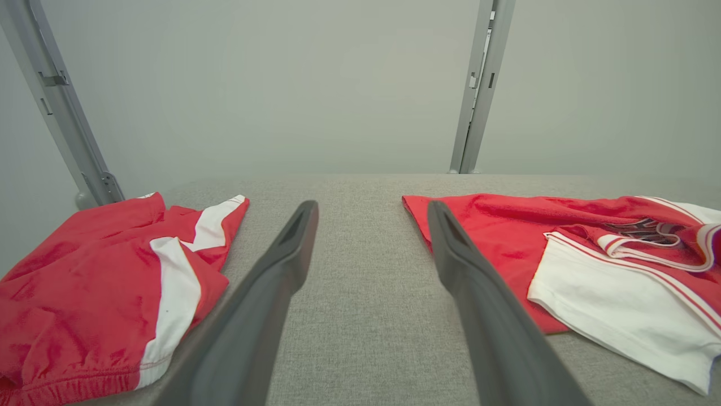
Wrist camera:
Q1. The point at (x=350, y=54) is how far from the camera?
A) 225 mm B) 315 mm C) 619 mm D) 442 mm
A1. C)

Q2. How far are the point at (x=663, y=156) and the point at (x=440, y=378) from each other?
A) 1779 mm B) 1050 mm C) 620 mm
A2. B)

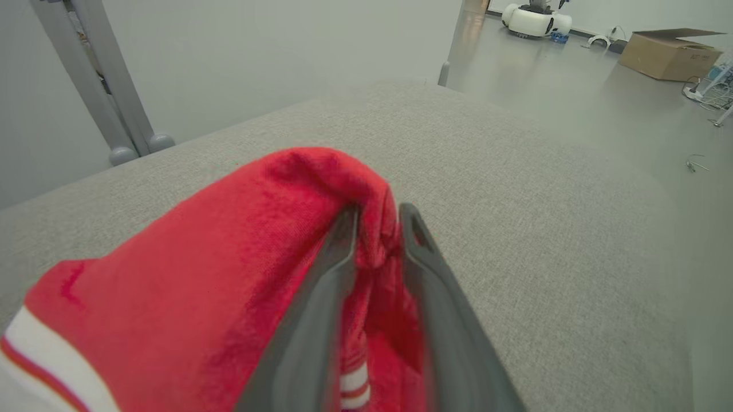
Q3. The point at (x=667, y=284) is how far from the camera?
A) 33 mm B) 218 mm C) 116 mm D) 61 mm
A3. B)

Q4. How far are the point at (x=667, y=284) and the point at (x=458, y=125) from each other?
A) 262 mm B) 144 mm C) 863 mm D) 475 mm
A4. A)

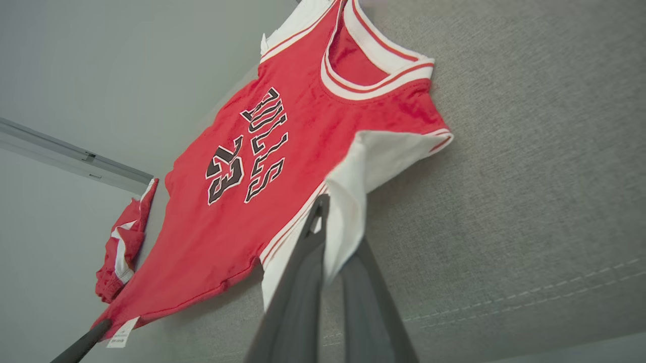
Q5. The point at (x=430, y=293) is how far from the camera?
A) 156 mm B) 84 mm
A5. A)

Q6. How far are the point at (x=576, y=128) and the point at (x=566, y=128) from each other (mm)?
A6. 4 mm

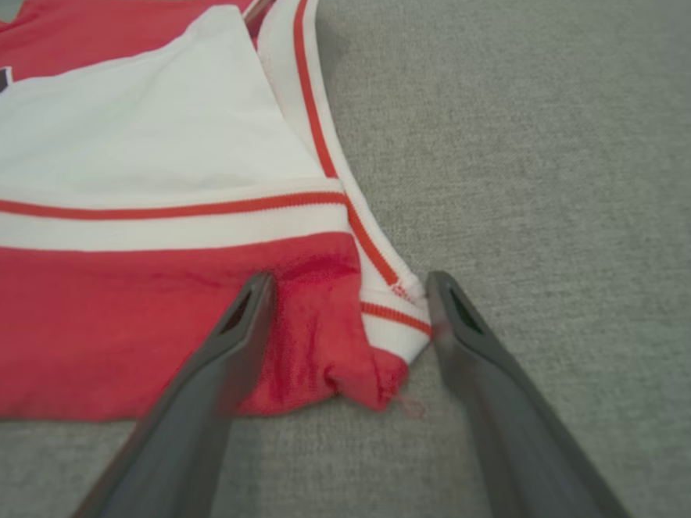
Q7. The point at (x=191, y=489) is how far from the camera?
A) 111 mm B) 62 mm
A7. B)

Q8. How far are the point at (x=338, y=200) and the point at (x=560, y=361) from each other?
A) 67 mm B) 144 mm
A8. A)

